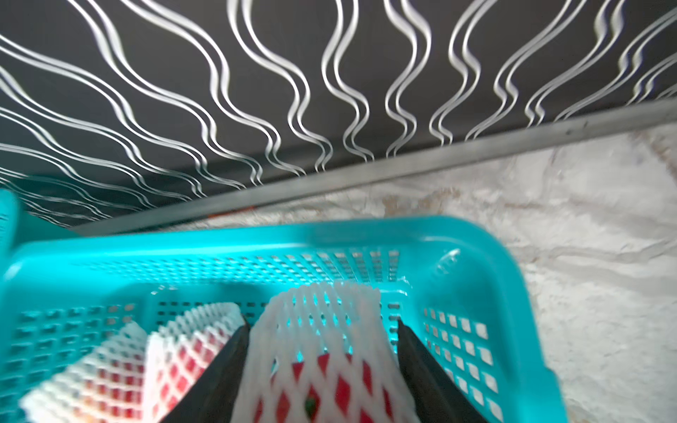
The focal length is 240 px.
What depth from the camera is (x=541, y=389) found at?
9.1 centimetres

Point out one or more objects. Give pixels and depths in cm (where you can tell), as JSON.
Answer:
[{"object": "foam net", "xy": [329, 307]}, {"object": "apple", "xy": [342, 387], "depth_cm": 7.6}]

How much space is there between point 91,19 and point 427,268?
0.728ft

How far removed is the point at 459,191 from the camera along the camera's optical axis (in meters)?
0.218

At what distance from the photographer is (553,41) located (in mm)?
148

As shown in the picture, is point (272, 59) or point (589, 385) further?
point (589, 385)

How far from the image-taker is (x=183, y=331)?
0.550 feet

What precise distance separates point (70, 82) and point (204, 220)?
0.529ft

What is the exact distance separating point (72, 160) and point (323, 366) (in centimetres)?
28.4

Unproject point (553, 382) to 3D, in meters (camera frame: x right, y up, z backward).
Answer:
(0.086, -0.063, -0.090)

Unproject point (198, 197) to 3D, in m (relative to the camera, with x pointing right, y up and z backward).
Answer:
(-0.161, 0.011, -0.293)

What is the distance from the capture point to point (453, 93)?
179 mm

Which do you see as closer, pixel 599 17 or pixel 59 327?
pixel 599 17

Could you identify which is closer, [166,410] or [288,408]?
[288,408]

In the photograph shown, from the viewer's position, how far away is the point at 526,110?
20.5cm

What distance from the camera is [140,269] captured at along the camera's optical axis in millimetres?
187

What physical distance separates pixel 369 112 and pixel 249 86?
92 mm

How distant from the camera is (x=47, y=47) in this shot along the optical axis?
12.6 centimetres
